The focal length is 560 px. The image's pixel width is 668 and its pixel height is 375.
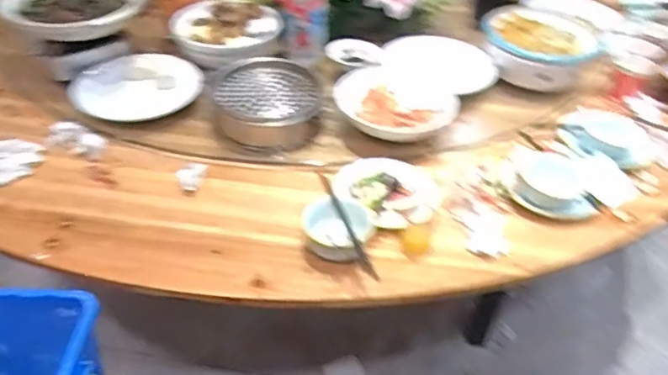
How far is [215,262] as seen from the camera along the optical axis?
0.869 meters

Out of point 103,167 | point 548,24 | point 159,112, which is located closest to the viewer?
point 103,167

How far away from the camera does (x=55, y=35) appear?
1110 mm

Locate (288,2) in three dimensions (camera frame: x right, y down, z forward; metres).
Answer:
(-0.099, -0.399, 1.213)

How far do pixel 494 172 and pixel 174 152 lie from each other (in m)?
0.583

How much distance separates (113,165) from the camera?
1003 mm

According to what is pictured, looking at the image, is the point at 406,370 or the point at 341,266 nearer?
the point at 341,266

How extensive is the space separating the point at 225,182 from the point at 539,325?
42.32 inches

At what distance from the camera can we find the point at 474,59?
1.285 meters

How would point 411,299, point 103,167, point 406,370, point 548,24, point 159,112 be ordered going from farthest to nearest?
point 406,370
point 548,24
point 159,112
point 103,167
point 411,299

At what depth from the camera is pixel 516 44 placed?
4.169 ft

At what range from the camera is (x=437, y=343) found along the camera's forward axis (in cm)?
160.1

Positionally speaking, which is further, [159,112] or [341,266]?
[159,112]

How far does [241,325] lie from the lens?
5.255ft

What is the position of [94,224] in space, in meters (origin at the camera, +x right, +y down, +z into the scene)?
(-0.387, 0.060, 0.911)

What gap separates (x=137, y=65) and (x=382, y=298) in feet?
2.459

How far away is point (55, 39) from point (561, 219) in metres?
1.015

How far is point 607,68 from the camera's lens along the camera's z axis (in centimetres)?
128.1

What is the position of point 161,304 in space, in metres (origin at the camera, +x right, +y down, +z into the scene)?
(-0.468, 0.319, 1.536)

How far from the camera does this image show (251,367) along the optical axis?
165.1cm

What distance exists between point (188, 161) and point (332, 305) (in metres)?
0.386

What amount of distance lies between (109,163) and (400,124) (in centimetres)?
54.1
